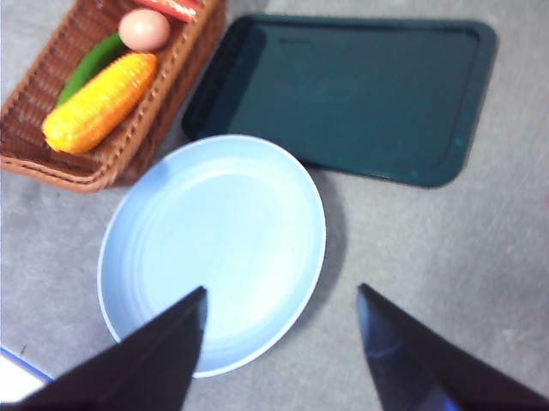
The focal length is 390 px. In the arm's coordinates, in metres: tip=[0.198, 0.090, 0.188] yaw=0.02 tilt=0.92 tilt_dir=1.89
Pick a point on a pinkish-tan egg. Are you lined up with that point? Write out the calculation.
Pinkish-tan egg: pixel (143, 29)
Spot straight below the gripper: (369, 359)
Error right in the picture ≈ -0.199 m
Error up in the picture ≈ 0.333 m
Picture right, in the arm's axes = (cos(yaw), sin(yaw)) = (cos(0.02), sin(0.02)) = (1.000, 0.020)
Picture up, in the arm's axes = (-sin(yaw), cos(yaw)) = (-0.020, 1.000)
Move = error right × picture right + error up × picture up = -0.199 × (1.000, 0.020) + 0.333 × (-0.020, 1.000) = (-0.206, 0.329) m
Target = tip + move = (0.198, 0.090) + (-0.206, 0.329) = (-0.008, 0.419) m
Distance to move = √((-0.206)² + 0.329²) = 0.388 m
Lined up (within 0.02 m)? 0.388 ≥ 0.02, so no
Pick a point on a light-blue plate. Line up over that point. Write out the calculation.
Light-blue plate: pixel (224, 217)
Spot straight below the gripper: (369, 359)
Error right in the picture ≈ -0.115 m
Error up in the picture ≈ 0.119 m
Picture right, in the arm's axes = (cos(yaw), sin(yaw)) = (cos(0.02), sin(0.02)) = (1.000, 0.020)
Picture up, in the arm's axes = (-sin(yaw), cos(yaw)) = (-0.020, 1.000)
Move = error right × picture right + error up × picture up = -0.115 × (1.000, 0.020) + 0.119 × (-0.020, 1.000) = (-0.117, 0.117) m
Target = tip + move = (0.198, 0.090) + (-0.117, 0.117) = (0.081, 0.207) m
Distance to move = √((-0.117)² + 0.117²) = 0.165 m
Already lined up (within 0.02 m)? 0.165 ≥ 0.02, so no
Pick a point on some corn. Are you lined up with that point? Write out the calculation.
Corn: pixel (77, 126)
Spot straight below the gripper: (369, 359)
Error right in the picture ≈ -0.244 m
Error up in the picture ≈ 0.206 m
Picture right, in the arm's axes = (cos(yaw), sin(yaw)) = (cos(0.02), sin(0.02)) = (1.000, 0.020)
Picture up, in the arm's axes = (-sin(yaw), cos(yaw)) = (-0.020, 1.000)
Move = error right × picture right + error up × picture up = -0.244 × (1.000, 0.020) + 0.206 × (-0.020, 1.000) = (-0.248, 0.201) m
Target = tip + move = (0.198, 0.090) + (-0.248, 0.201) = (-0.050, 0.291) m
Distance to move = √((-0.248)² + 0.201²) = 0.319 m
Lined up (within 0.02 m)? 0.319 ≥ 0.02, so no
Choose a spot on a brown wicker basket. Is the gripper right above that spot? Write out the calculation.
Brown wicker basket: pixel (121, 158)
Spot straight below the gripper: (369, 359)
Error right in the picture ≈ -0.184 m
Error up in the picture ≈ 0.158 m
Picture right, in the arm's axes = (cos(yaw), sin(yaw)) = (cos(0.02), sin(0.02)) = (1.000, 0.020)
Picture up, in the arm's axes = (-sin(yaw), cos(yaw)) = (-0.020, 1.000)
Move = error right × picture right + error up × picture up = -0.184 × (1.000, 0.020) + 0.158 × (-0.020, 1.000) = (-0.187, 0.154) m
Target = tip + move = (0.198, 0.090) + (-0.187, 0.154) = (0.011, 0.244) m
Distance to move = √((-0.187)² + 0.154²) = 0.242 m
Lined up (within 0.02 m)? 0.242 ≥ 0.02, so no
